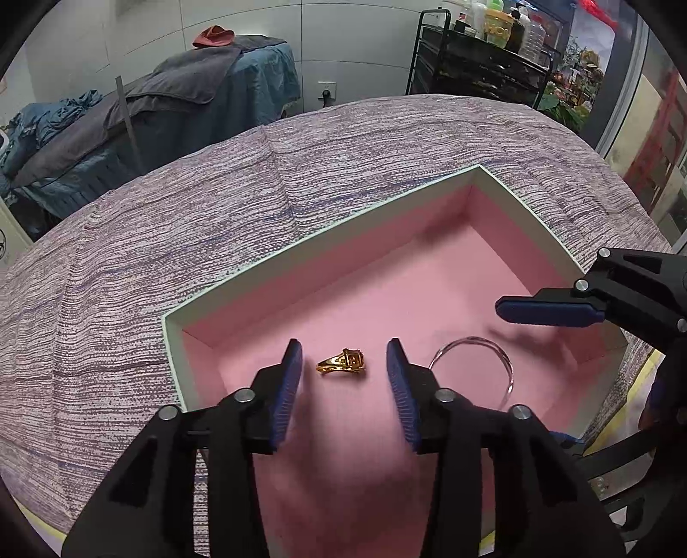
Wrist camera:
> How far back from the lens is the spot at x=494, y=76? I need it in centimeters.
48.6
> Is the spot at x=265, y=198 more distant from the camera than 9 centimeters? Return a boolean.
True
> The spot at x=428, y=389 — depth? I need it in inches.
3.2
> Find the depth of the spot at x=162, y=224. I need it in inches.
7.5
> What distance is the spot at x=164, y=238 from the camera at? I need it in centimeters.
18.2
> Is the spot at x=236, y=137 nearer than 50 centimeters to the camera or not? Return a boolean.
True
